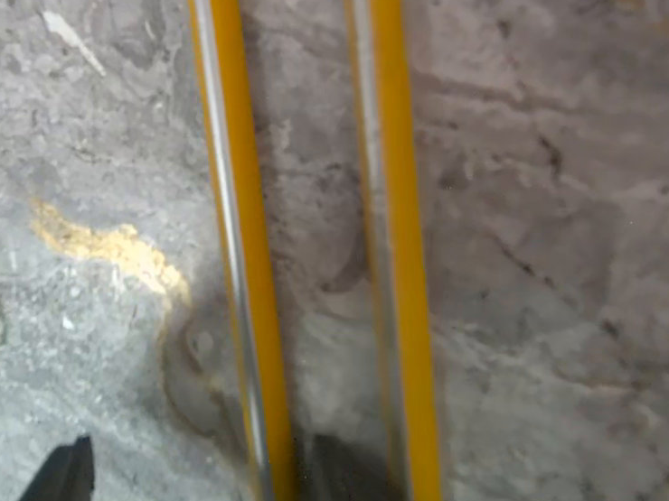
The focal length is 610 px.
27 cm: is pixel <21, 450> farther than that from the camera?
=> No.
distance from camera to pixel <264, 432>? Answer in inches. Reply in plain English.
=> From where the picture was taken, pixel <264, 432> is about 4.0 in away.
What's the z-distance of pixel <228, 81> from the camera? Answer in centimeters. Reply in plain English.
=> In camera coordinates, pixel <228, 81> has a depth of 8.3 cm.
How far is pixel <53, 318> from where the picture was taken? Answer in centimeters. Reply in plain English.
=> The distance between the lens and pixel <53, 318> is 10.8 cm.
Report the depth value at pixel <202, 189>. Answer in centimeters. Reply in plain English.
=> In this image, the depth of pixel <202, 189> is roughly 9.4 cm.
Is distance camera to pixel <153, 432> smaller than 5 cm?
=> No.
